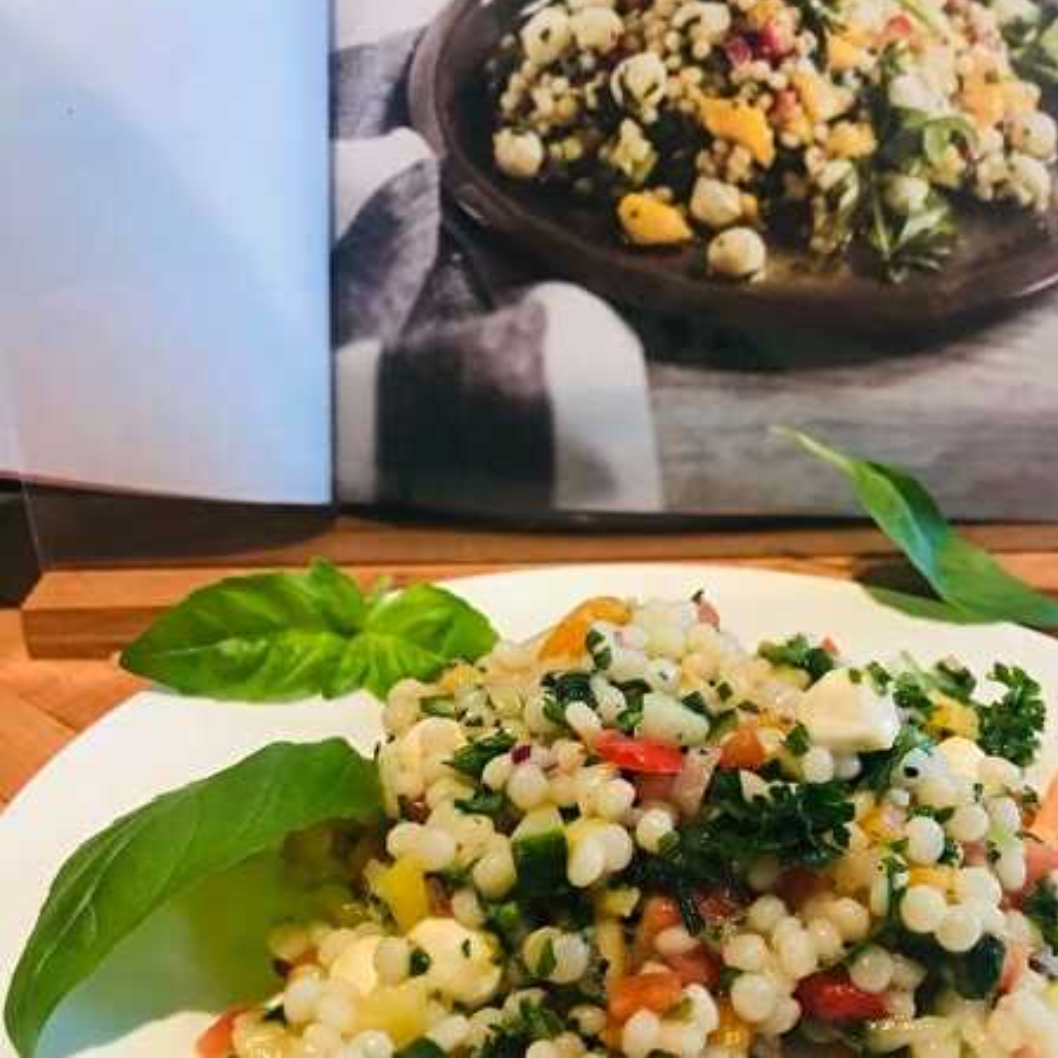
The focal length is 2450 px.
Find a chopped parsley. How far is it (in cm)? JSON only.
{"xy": [749, 839], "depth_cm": 37.3}
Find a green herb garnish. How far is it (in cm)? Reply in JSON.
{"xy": [945, 550], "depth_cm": 50.0}
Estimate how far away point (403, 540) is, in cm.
54.4
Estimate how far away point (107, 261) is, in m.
0.503
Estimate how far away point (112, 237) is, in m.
0.501
